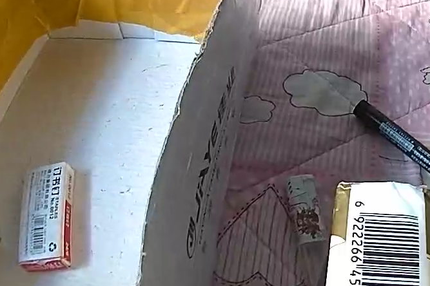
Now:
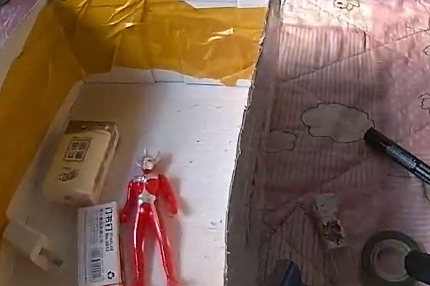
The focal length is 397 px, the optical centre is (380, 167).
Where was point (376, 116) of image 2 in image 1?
[371, 89]
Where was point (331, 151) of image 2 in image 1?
[315, 124]
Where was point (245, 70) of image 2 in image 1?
hidden
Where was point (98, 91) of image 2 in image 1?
[62, 47]
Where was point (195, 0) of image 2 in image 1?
out of view
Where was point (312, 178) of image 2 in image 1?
[289, 156]
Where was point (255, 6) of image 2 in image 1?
out of view
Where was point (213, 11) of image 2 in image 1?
out of view
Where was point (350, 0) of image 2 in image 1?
out of view
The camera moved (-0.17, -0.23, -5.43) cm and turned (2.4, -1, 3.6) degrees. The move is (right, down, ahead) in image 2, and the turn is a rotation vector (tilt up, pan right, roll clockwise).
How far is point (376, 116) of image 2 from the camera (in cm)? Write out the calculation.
Match in image 1: (371, 89)
Lens distortion: small
Without the rotation = (371, 89) rotated by (-2.4, 1, -3.6) degrees = (374, 107)
Parallax in y = 107 - 116 = -9 px, too small to triangulate
Estimated depth ~ 37.5 cm
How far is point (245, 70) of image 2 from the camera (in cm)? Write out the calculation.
Match in image 1: hidden, so can't triangulate
Estimated depth ~ 34.6 cm
